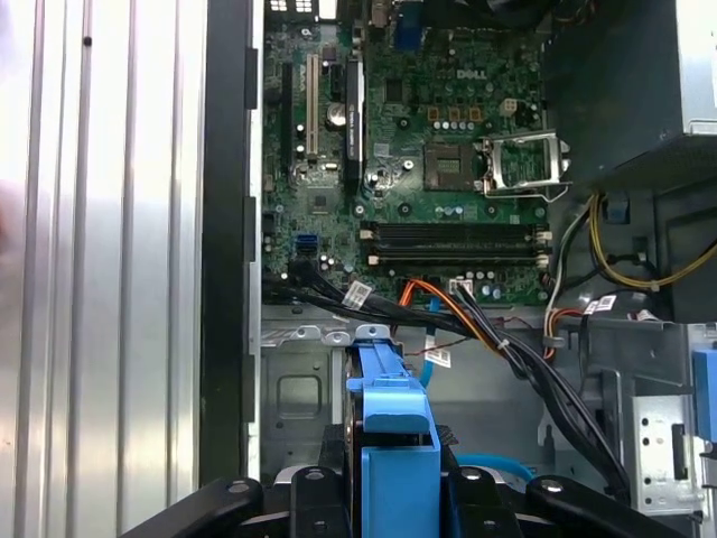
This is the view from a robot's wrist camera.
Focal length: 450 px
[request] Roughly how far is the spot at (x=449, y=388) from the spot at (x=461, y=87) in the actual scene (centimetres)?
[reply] They're about 26.3 cm apart.
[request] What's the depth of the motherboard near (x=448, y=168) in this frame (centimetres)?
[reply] Roughly 38.1 cm from the viewpoint.
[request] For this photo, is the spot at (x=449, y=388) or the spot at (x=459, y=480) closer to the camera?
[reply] It looks like the spot at (x=459, y=480) is nearer.
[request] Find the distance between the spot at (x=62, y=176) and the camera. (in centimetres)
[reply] Its depth is about 37.7 cm.
